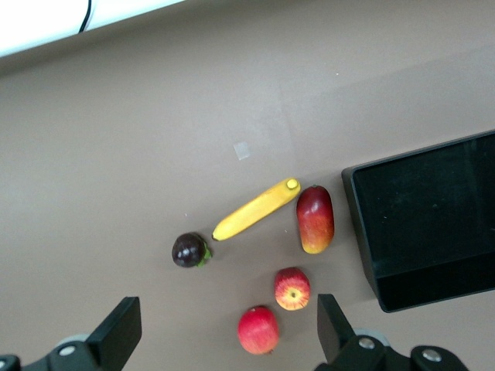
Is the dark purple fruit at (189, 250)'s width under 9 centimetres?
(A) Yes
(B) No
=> A
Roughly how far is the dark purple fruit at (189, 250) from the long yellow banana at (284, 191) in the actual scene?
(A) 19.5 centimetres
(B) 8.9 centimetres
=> A
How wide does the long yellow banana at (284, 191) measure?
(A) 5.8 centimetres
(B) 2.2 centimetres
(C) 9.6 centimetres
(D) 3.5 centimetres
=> D
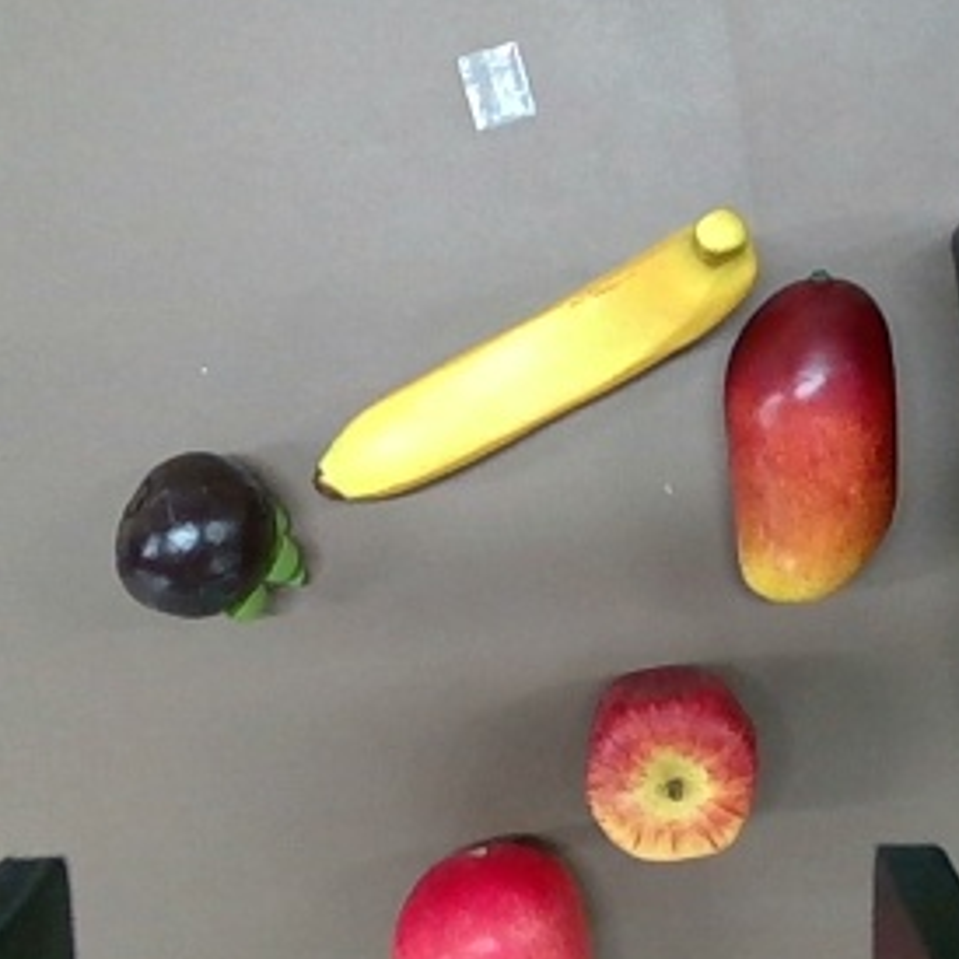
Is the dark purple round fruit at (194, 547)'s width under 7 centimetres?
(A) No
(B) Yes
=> B
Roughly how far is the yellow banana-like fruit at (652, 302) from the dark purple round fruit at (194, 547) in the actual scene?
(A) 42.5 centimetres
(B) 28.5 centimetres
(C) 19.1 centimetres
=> C
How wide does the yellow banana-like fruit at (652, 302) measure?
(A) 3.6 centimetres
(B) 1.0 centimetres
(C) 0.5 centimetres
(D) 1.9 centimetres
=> A
